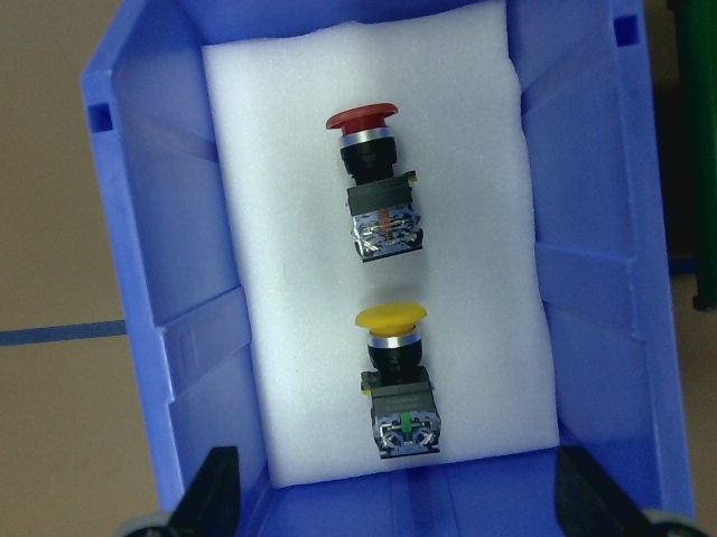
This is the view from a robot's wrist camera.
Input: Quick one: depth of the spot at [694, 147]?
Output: It's 0.257 meters away.
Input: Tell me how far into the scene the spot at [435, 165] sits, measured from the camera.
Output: Somewhere near 0.292 meters.
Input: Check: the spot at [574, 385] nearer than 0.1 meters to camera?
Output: Nope
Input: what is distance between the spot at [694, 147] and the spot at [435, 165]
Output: About 0.128 meters.
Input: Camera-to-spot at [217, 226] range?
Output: Its depth is about 0.282 meters.
